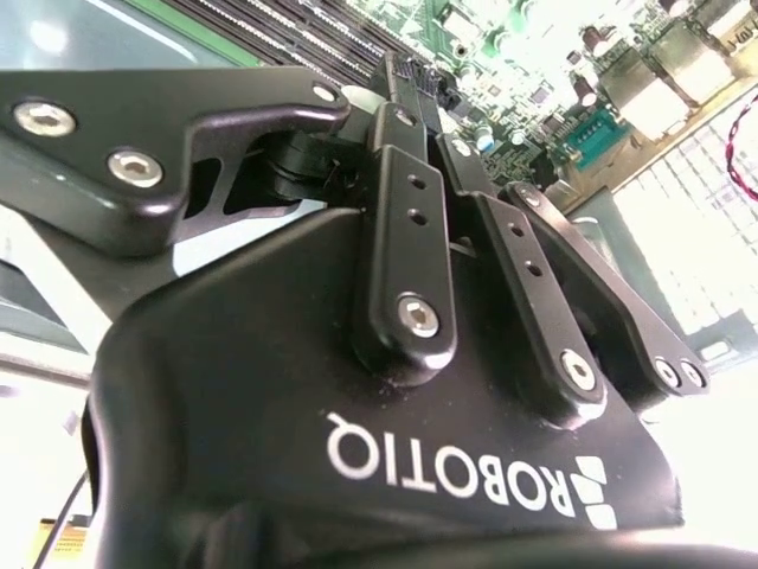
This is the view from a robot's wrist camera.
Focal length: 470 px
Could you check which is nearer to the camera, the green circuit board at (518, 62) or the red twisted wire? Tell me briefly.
The red twisted wire, by the look of it.
